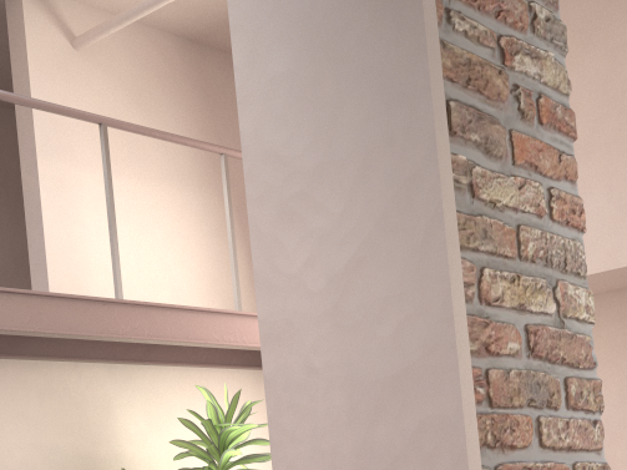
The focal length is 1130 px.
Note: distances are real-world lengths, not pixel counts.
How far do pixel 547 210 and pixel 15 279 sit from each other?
7179 millimetres

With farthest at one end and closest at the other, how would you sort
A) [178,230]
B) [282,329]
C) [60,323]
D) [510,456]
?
[178,230] > [60,323] > [282,329] > [510,456]

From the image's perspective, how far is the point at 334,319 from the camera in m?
1.77

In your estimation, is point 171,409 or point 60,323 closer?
point 60,323

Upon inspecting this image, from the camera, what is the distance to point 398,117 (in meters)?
1.74

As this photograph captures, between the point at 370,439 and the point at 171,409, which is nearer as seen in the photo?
the point at 370,439

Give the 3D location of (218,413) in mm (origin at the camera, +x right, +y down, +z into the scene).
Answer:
(-550, 1016, 6488)

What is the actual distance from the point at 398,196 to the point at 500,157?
21cm

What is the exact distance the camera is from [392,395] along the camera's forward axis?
1.68 m

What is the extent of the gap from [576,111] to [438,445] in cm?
537

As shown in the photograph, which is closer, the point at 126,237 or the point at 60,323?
the point at 60,323

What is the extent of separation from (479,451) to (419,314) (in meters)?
0.22

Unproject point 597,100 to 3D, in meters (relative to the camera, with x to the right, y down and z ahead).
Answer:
(1.61, -0.74, 6.64)

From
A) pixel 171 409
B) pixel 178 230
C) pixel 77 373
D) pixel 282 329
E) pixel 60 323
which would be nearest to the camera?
pixel 282 329

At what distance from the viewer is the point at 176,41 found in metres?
7.98

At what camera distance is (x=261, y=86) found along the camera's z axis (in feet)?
6.35

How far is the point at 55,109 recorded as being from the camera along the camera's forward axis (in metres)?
6.00

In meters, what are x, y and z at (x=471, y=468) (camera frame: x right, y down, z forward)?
(0.23, 0.33, 1.58)

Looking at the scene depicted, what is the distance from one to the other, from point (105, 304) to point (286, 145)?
4.20 m

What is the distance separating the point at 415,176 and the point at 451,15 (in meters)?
0.26

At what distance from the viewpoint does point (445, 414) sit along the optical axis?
1615mm

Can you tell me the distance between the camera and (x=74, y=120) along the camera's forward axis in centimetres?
714

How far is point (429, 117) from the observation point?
1702 millimetres
